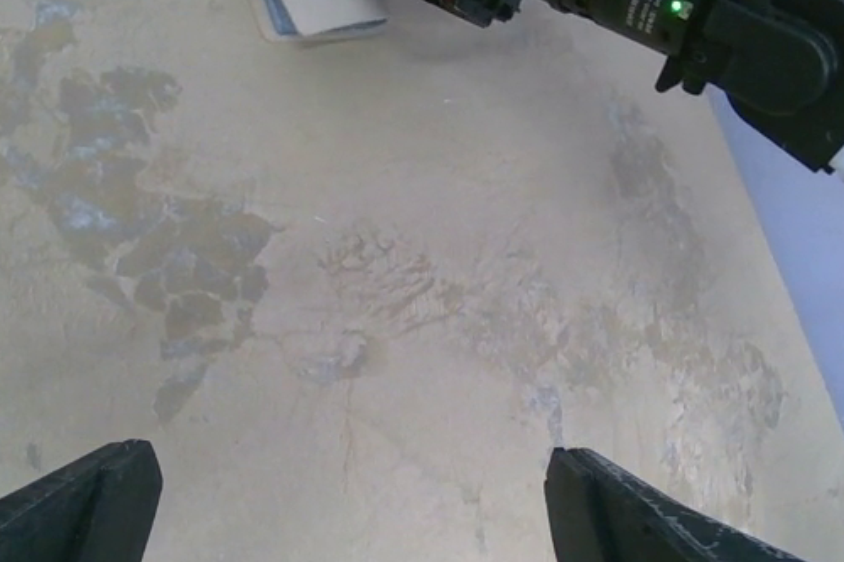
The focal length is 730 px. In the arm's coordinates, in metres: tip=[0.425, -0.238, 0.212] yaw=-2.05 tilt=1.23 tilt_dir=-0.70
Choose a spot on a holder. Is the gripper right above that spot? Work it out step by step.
Holder: pixel (311, 7)
Where the gripper would land: (121, 523)
Offset right in the picture ≈ 0.064 m
Offset up in the picture ≈ 0.280 m
Picture right, in the arm's axes = (cos(yaw), sin(yaw)) = (cos(-2.05), sin(-2.05)) = (-0.461, -0.887)
Picture up, in the arm's axes = (-sin(yaw), cos(yaw)) = (0.887, -0.461)
Move = offset right × picture right + offset up × picture up = 0.064 × (-0.461, -0.887) + 0.280 × (0.887, -0.461) = (0.219, -0.186) m
New position = tip + move = (0.425, -0.238) + (0.219, -0.186) = (0.644, -0.424) m
Length of the move = √(0.219² + (-0.186)²) = 0.287 m
Lined up (within 0.02 m)? 0.287 ≥ 0.02, so no
